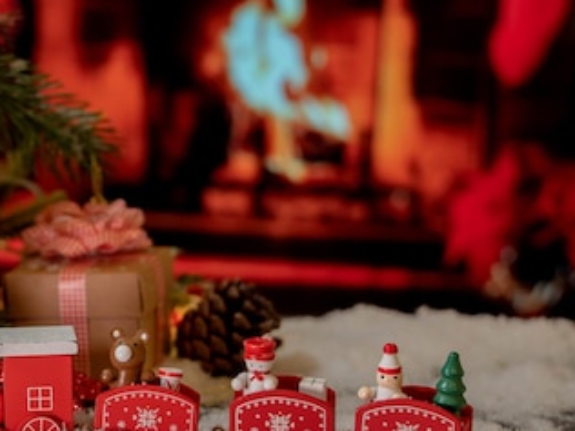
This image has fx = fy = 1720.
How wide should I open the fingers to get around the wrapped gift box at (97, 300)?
0.5ft.
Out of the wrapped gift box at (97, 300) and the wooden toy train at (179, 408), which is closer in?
The wooden toy train.
